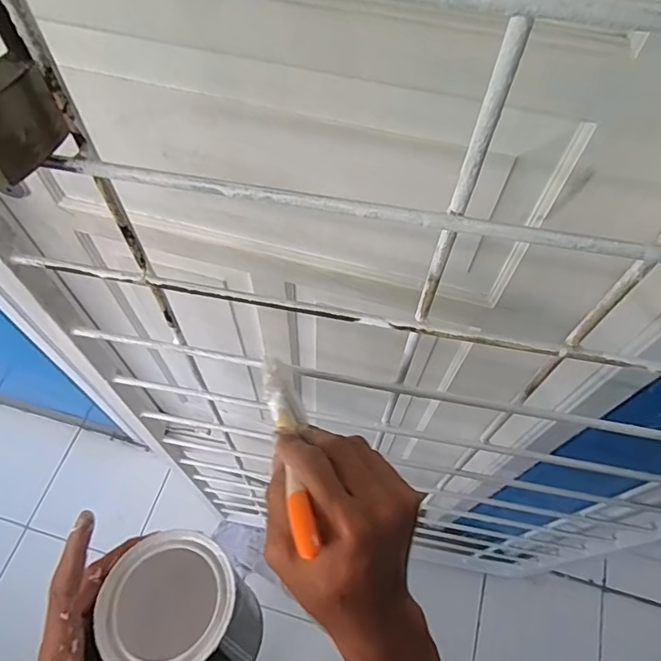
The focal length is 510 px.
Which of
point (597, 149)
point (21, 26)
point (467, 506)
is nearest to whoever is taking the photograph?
point (21, 26)

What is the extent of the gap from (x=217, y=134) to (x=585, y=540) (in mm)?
906

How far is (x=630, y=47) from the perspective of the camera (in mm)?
352

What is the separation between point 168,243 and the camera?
728 mm

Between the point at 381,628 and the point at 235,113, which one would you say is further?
the point at 235,113

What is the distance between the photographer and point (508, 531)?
44.40 inches

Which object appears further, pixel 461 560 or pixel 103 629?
pixel 461 560

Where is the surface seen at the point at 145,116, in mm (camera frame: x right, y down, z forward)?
(-192, -223, 533)

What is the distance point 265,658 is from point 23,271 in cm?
103.5

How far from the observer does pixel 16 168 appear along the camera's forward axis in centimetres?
25.9

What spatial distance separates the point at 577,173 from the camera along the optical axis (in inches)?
17.41

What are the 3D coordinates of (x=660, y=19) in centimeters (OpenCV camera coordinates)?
(11.0, -10.3, 17.0)

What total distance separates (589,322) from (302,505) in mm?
219

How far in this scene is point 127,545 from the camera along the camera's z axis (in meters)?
0.40

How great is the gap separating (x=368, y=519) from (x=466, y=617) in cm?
125.1

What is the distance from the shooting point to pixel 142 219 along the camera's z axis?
68.9 cm

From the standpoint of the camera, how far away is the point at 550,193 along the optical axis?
474mm

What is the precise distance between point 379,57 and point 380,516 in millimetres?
353

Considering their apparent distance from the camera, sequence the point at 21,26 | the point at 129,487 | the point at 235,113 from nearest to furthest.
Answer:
the point at 21,26, the point at 235,113, the point at 129,487

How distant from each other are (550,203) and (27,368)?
1875 millimetres

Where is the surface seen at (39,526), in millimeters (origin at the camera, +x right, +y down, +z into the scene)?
(-807, 544, 1419)

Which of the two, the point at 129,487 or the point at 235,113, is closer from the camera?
the point at 235,113

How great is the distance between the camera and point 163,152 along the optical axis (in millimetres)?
569
